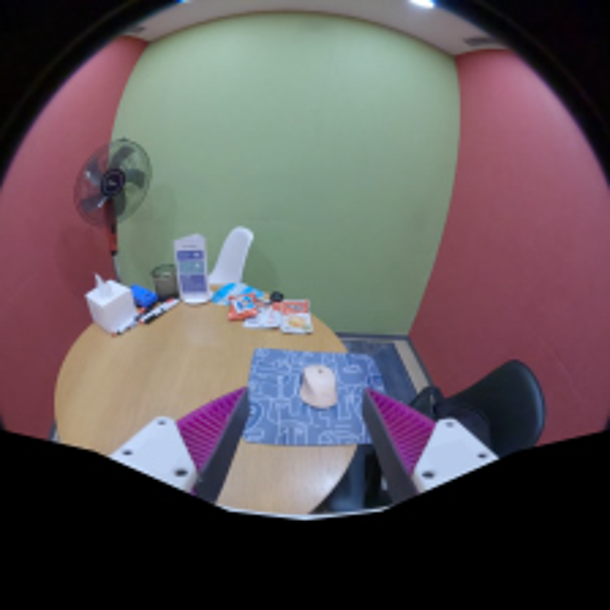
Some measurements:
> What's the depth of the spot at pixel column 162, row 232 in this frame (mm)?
Close to 1305 mm.
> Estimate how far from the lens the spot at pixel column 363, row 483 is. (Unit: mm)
Its depth is about 508 mm.
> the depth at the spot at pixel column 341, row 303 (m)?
Estimated at 1.669 m.
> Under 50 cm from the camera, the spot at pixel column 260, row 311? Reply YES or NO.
NO
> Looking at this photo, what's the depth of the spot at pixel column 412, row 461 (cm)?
That's 7.3 cm.
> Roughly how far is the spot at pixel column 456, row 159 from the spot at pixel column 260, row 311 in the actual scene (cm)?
My estimate is 156.5 cm.
